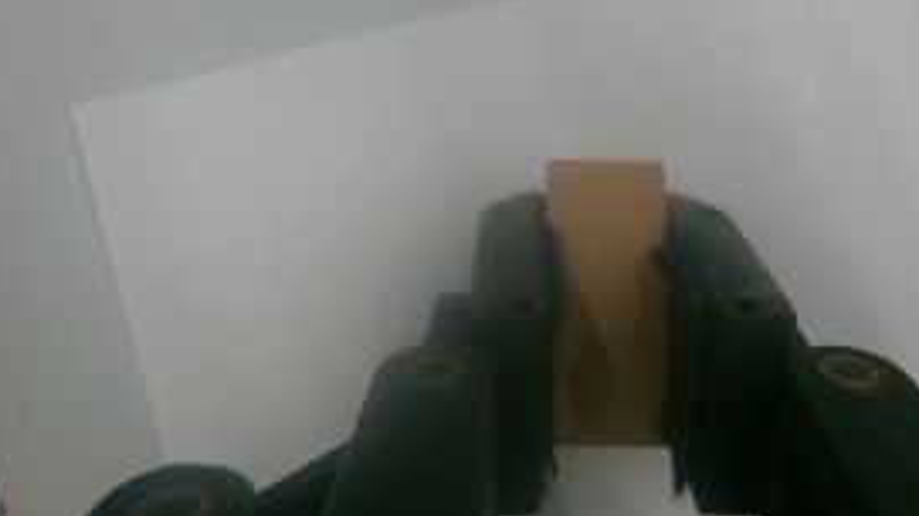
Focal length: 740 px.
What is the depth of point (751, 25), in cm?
12.6
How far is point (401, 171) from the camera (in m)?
0.114
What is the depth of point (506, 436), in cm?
7.8
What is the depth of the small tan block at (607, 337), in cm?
9.2
